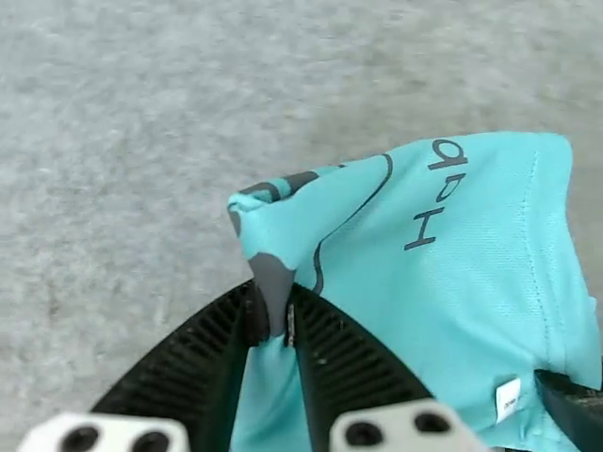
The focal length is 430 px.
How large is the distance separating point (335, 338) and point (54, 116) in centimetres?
18.9

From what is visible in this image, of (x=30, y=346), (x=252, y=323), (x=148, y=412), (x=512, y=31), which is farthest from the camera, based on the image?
(x=512, y=31)

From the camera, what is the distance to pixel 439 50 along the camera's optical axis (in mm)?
275

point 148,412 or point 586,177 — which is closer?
point 148,412

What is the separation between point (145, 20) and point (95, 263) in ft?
0.43

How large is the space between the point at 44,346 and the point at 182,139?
0.12 meters

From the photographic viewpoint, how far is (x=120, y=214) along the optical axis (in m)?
0.22

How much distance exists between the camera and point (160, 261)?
0.22 meters

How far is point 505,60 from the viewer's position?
28.8 cm

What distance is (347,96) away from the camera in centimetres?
25.5

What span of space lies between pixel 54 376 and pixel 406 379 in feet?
0.61

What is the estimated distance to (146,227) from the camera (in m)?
0.22

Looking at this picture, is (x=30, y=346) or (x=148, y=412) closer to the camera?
(x=148, y=412)

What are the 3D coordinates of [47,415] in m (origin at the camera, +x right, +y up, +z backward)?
(-0.115, -0.092, -0.203)

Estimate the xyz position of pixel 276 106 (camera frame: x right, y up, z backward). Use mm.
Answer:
(-8, 64, -243)

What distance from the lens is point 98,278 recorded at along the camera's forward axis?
21.2 cm

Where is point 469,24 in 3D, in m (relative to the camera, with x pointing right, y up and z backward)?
(0.117, 0.128, -0.283)

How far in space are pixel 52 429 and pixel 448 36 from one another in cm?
29.3

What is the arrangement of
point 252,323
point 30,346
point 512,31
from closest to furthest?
point 252,323
point 30,346
point 512,31

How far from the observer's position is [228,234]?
232mm

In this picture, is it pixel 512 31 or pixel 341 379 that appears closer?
pixel 341 379

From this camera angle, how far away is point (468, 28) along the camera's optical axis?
282 mm

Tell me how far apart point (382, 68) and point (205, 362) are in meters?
0.22
